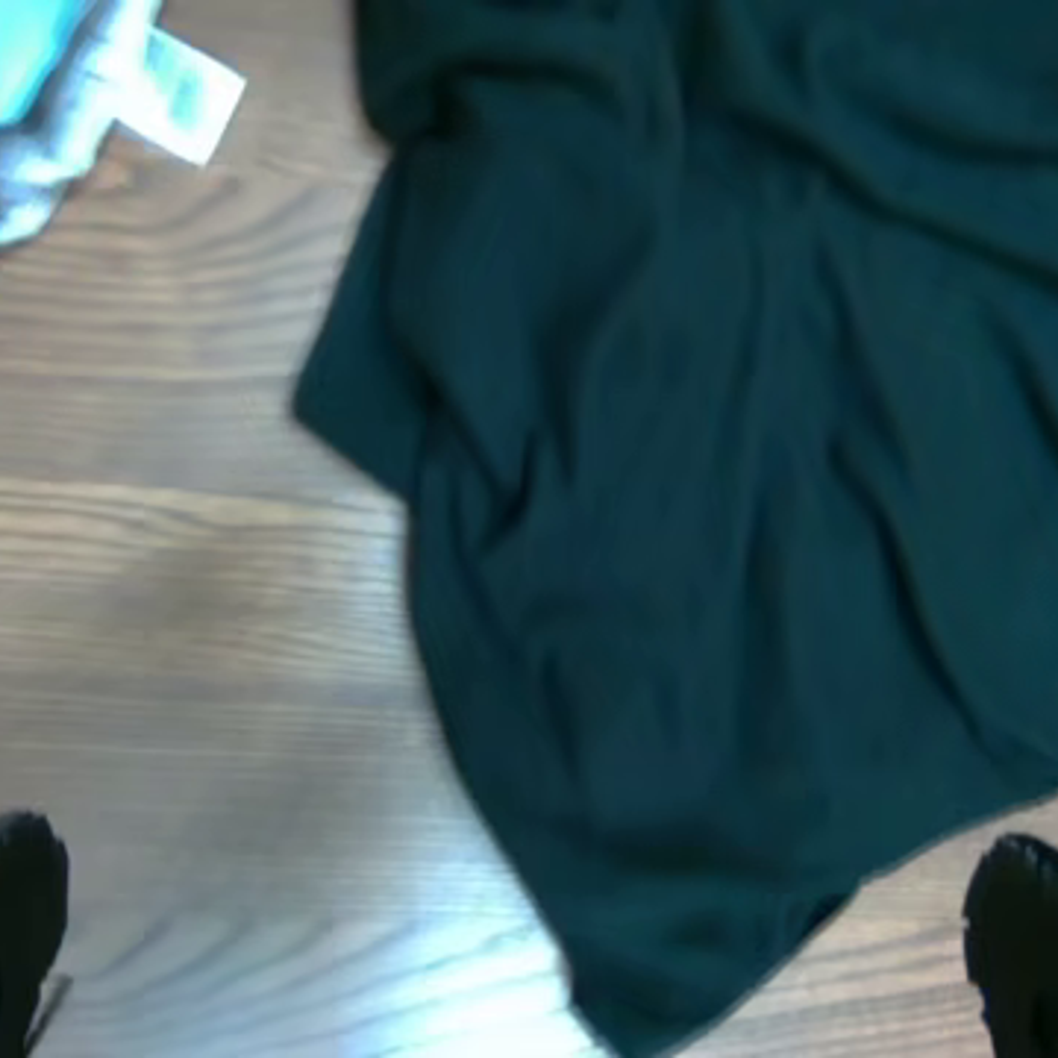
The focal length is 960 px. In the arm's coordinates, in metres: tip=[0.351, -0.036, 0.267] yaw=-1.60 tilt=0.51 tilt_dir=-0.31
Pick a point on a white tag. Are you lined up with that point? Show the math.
White tag: at (183, 89)
Where the gripper would land: (412, 645)
Offset right in the picture ≈ -0.088 m
Offset up in the picture ≈ 0.209 m
Picture right, in the arm's axes = (cos(yaw), sin(yaw)) = (cos(-1.60), sin(-1.60)) = (-0.029, -1.000)
Picture up, in the arm's axes = (-sin(yaw), cos(yaw)) = (1.000, -0.029)
Move = offset right · picture right + offset up · picture up = -0.088 · (-0.029, -1.000) + 0.209 · (1.000, -0.029) = (0.212, 0.082) m
New position = tip + move = (0.351, -0.036) + (0.212, 0.082) = (0.563, 0.046) m
Length of the move = √(0.212² + 0.082²) = 0.227 m
Lined up (within 0.02 m)? 0.227 ≥ 0.02, so no
